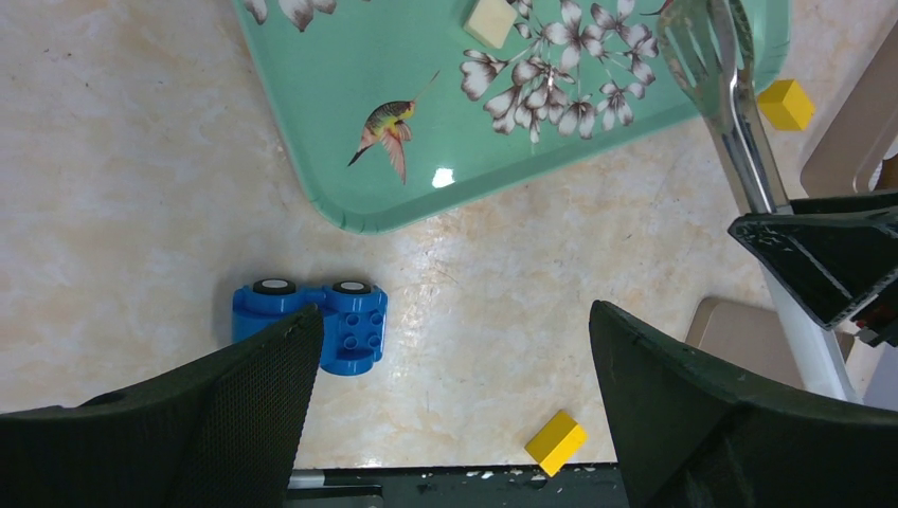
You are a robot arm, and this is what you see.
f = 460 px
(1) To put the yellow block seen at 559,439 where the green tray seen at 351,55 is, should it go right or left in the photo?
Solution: left
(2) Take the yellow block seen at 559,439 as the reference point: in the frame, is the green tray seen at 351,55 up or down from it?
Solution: up
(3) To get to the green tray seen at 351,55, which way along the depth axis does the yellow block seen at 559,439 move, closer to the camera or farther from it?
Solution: closer
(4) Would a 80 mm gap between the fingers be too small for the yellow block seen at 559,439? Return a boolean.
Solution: false
